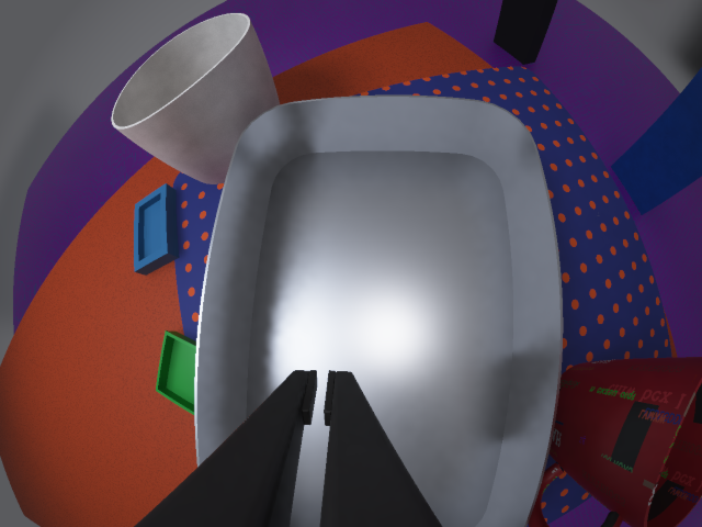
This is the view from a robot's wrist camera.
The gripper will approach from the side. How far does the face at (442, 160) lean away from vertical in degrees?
90 degrees.

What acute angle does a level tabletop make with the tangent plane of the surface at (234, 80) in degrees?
88 degrees.

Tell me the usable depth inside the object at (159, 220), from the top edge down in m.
0.008 m.

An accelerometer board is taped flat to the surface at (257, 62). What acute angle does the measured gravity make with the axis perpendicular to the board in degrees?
88 degrees.

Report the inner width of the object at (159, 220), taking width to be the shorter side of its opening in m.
0.033 m.

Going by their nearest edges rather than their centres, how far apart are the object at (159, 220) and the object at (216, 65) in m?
0.021 m.

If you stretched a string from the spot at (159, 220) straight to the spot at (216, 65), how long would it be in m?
0.160 m.

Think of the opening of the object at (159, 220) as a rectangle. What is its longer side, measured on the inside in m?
0.060 m.

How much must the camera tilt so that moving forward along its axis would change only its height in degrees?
16 degrees.

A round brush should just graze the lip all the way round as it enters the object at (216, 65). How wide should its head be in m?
0.125 m.

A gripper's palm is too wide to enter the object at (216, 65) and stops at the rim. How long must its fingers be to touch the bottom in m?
0.102 m.

